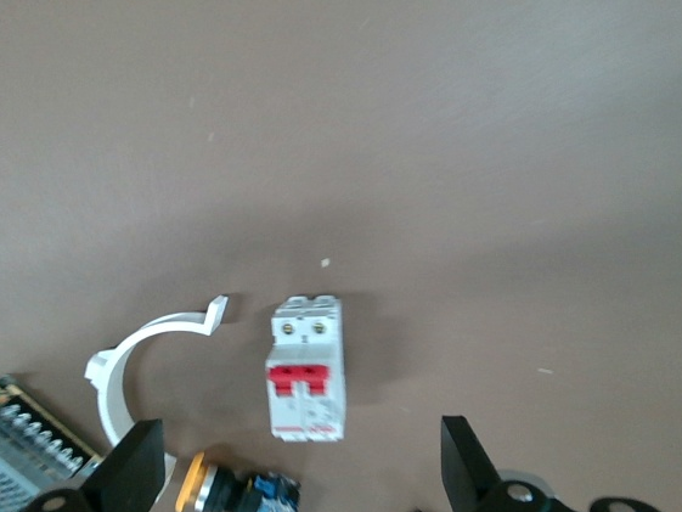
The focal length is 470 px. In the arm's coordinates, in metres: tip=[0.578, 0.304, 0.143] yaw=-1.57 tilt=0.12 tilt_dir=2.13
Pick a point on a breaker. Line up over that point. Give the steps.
Breaker: pixel (304, 363)
Going straight down, the gripper lands at: (331, 328)
Gap right in the picture ≈ -0.013 m
Gap up in the picture ≈ -0.012 m
Picture right, in the arm's axes = (cos(yaw), sin(yaw)) = (cos(-1.57), sin(-1.57)) = (0.001, -1.000)
Picture up, in the arm's axes = (-sin(yaw), cos(yaw)) = (1.000, 0.001)
Move = gap right × picture right + gap up × picture up = -0.013 × (0.001, -1.000) + (-0.012) × (1.000, 0.001) = (-0.012, 0.013) m
New position = tip + move = (0.578, 0.304) + (-0.012, 0.013) = (0.566, 0.317) m
Distance to move = √((-0.012)² + 0.013²) = 0.018 m
Lined up to begin with (within 0.02 m)? 0.018 < 0.02, so yes
